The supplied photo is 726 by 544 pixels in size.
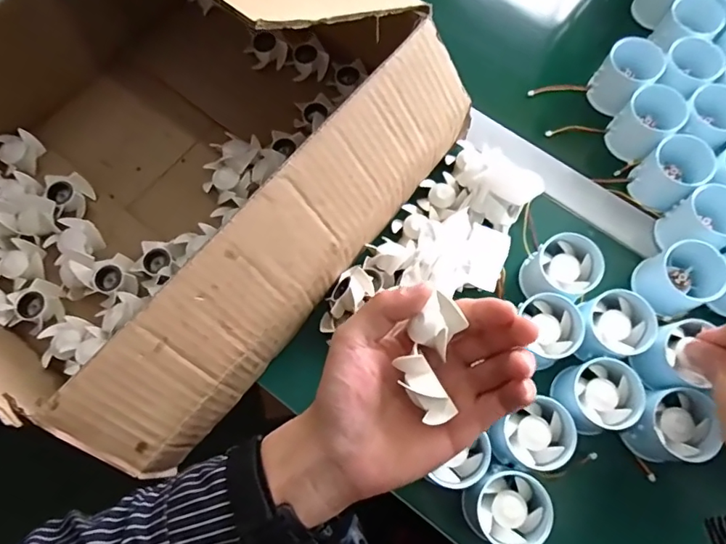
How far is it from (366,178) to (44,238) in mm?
286

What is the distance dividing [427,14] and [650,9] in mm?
313

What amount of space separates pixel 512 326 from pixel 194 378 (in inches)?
8.57

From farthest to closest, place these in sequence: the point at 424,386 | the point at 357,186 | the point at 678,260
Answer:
the point at 678,260, the point at 357,186, the point at 424,386

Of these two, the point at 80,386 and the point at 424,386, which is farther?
the point at 80,386

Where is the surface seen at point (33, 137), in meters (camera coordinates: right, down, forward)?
(-0.306, -0.126, 0.473)

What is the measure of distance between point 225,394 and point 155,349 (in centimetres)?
7.6

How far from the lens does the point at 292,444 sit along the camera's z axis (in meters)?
0.301

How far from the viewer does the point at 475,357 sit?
0.311 metres

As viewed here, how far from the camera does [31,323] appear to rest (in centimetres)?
42.5

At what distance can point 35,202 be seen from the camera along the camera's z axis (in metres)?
0.440

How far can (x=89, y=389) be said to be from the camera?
313mm

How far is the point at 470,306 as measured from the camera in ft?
0.946

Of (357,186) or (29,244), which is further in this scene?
(29,244)

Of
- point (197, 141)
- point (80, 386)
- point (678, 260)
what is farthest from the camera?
point (197, 141)

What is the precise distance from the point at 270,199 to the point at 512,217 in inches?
9.10

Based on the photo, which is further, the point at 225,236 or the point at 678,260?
the point at 678,260

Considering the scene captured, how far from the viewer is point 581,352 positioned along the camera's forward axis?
399mm

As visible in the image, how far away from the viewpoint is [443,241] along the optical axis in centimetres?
42.8

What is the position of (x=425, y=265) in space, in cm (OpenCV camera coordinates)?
(5.2, -0.6, 40.8)

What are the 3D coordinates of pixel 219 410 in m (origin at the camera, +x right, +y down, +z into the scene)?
(-0.110, 0.107, 0.389)

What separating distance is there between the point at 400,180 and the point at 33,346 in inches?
13.35

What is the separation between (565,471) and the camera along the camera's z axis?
39.4cm
